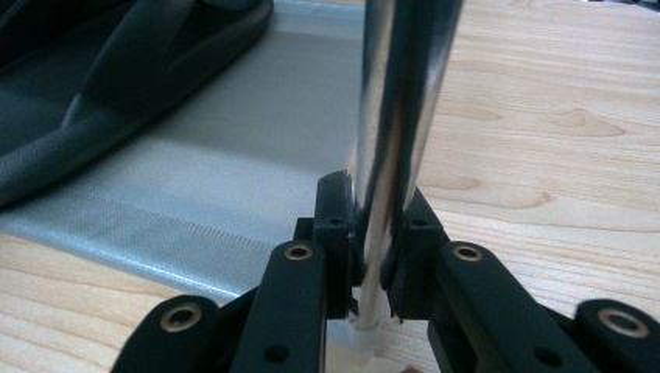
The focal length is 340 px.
1. Straight-line distance, point (190, 109) to the upright metal post at pixel (397, 117)?
0.20 m
2. Order the upright metal post at pixel (397, 117) and point (190, 109) by distance to the camera: which is closest?
The upright metal post at pixel (397, 117)
3. Is it the case that point (172, 232) is closer to the camera than point (618, 305)?
No
